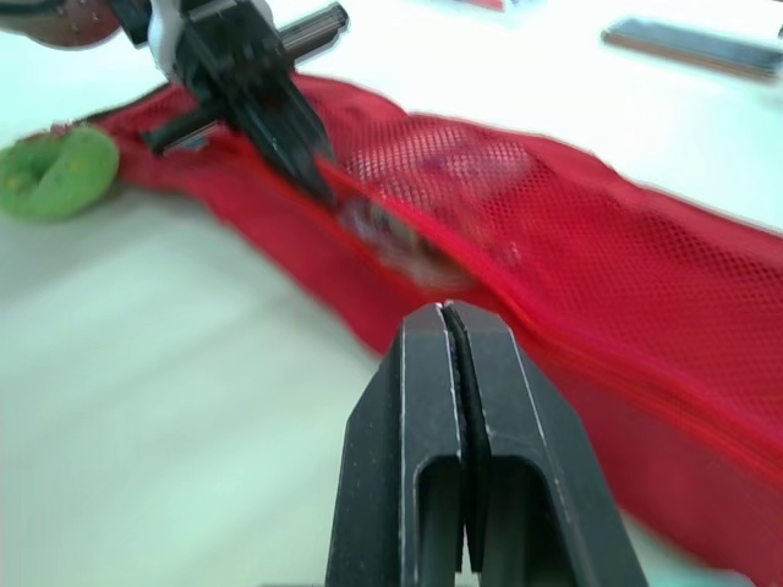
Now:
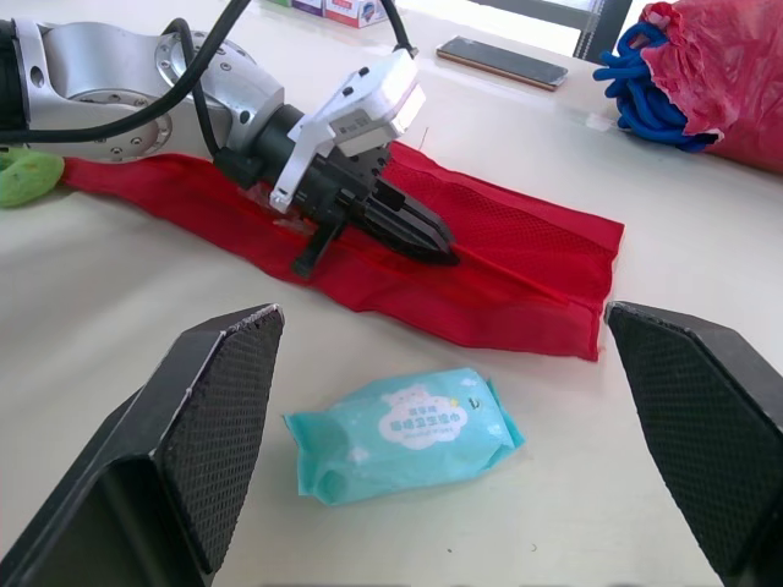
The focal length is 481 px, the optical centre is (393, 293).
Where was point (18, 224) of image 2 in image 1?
[57, 236]
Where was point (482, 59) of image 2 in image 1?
[665, 42]
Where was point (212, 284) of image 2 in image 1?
[275, 348]
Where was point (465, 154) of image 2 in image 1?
[656, 168]
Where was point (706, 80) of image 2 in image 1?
out of view
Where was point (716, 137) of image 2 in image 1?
out of view
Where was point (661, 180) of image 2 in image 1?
out of view
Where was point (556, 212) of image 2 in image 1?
out of view
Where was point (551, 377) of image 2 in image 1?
out of view
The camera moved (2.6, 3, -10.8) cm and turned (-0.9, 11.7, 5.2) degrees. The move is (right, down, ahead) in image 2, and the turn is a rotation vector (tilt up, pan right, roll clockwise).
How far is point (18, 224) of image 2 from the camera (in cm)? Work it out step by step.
In image 1: (57, 236)
Lens distortion: small
Corrected for the turn = (57, 236) rotated by (0.9, -11.7, -5.2) degrees = (-122, 258)
Shift in x = -122 - 18 = -140 px
Pixels from centre = -122 - 393 = -515 px
Depth = (focal length * move right - pixels from centre * move ahead) / shift = (481 * 2.6 - (-515) * (-10.8)) / (-140) = (1250.6 - 5562) / (-140) = -4311.4 / (-140) = 30.8 cm
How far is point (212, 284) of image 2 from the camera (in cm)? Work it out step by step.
In image 1: (275, 348)
Lens distortion: small
Corrected for the turn = (275, 348) rotated by (0.9, -11.7, -5.2) degrees = (170, 360)
Shift in y = 360 - 284 = 76 px
Pixels from centre = 360 - 293 = 67 px
Depth = (focal length * move down - pixels from centre * move ahead) / shift = (481 * 3 - 67 * (-10.8)) / 76 = (1443 - (-723.6)) / 76 = 2166.6 / 76 = 28.5 cm
